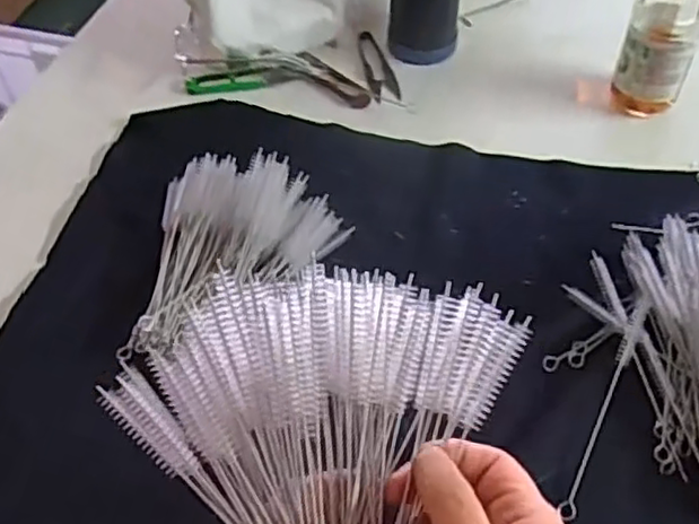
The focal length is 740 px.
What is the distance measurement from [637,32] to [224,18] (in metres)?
0.359

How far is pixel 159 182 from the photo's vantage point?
0.603m

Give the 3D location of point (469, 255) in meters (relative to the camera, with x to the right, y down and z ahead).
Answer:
(0.092, -0.005, 0.568)

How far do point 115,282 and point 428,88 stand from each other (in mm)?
338

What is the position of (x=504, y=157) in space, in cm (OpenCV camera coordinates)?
(13.4, -9.0, 63.7)

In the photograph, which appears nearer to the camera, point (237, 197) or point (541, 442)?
point (541, 442)

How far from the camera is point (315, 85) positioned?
27.33 inches

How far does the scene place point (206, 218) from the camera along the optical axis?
1.827 ft

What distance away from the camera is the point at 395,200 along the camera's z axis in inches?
23.59

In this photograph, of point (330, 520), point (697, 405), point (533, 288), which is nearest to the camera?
point (330, 520)

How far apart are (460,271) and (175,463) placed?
292 millimetres

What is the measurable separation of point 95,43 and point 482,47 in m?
0.390

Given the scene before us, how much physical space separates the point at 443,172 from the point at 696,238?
20.2 centimetres

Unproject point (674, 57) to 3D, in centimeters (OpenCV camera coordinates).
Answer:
(27.2, -17.1, 61.6)

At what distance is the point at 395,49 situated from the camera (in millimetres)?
719

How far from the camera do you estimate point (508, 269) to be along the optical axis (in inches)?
21.97

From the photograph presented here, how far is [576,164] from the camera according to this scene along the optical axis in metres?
0.634

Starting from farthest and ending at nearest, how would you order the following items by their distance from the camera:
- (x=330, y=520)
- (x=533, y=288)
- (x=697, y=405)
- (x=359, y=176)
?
1. (x=359, y=176)
2. (x=533, y=288)
3. (x=697, y=405)
4. (x=330, y=520)

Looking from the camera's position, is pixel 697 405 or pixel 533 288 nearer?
pixel 697 405

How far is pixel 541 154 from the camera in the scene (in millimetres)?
640

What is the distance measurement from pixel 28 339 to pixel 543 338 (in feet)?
1.207

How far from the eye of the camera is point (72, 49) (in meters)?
0.738

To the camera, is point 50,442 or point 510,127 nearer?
point 50,442
